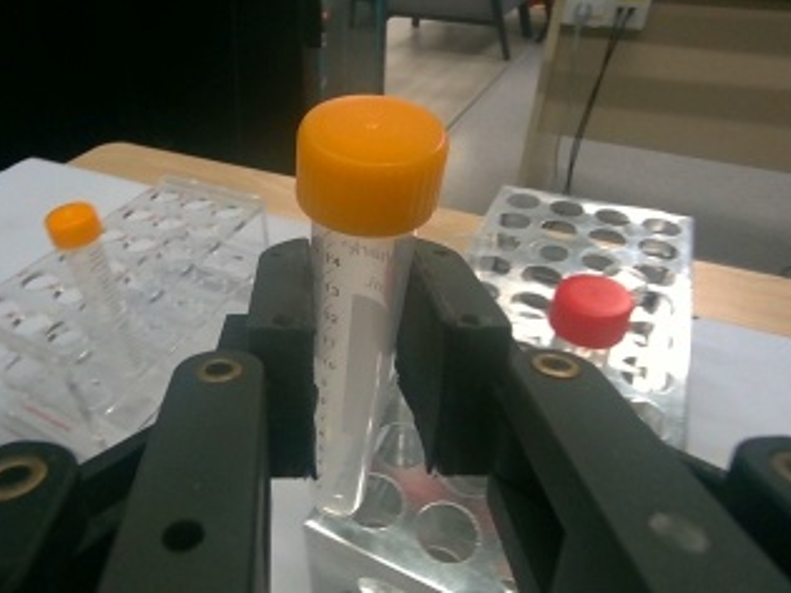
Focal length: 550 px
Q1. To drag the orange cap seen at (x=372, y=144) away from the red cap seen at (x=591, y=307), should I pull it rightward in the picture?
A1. no

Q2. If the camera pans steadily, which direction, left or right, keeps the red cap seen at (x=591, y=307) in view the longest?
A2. right

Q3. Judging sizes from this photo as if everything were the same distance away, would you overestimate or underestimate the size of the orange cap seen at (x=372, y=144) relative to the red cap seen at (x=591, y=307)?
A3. overestimate

